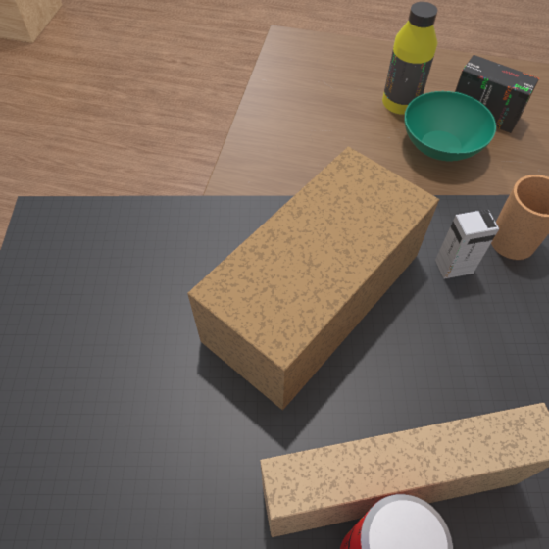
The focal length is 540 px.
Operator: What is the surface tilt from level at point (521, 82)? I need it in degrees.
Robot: 0
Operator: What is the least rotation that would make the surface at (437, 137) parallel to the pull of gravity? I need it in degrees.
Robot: 90
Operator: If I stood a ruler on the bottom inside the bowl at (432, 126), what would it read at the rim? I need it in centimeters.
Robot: 3.8
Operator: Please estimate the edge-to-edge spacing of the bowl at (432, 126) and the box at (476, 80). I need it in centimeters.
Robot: 1.6
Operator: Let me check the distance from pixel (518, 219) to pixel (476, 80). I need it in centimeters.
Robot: 21.7
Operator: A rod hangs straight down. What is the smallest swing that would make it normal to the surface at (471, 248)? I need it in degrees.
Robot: 90
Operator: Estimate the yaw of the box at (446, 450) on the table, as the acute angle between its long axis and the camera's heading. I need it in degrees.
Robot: 79
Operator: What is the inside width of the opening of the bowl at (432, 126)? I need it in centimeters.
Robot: 10.3
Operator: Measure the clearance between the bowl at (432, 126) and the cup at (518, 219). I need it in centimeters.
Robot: 7.6
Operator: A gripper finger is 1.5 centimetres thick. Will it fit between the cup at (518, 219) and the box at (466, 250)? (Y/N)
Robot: Y.
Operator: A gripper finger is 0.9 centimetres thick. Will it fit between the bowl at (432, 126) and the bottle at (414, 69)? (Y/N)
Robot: Y.
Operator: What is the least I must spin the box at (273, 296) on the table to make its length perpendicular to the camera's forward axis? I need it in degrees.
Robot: 49
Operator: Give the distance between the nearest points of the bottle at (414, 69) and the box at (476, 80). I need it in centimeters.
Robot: 3.7
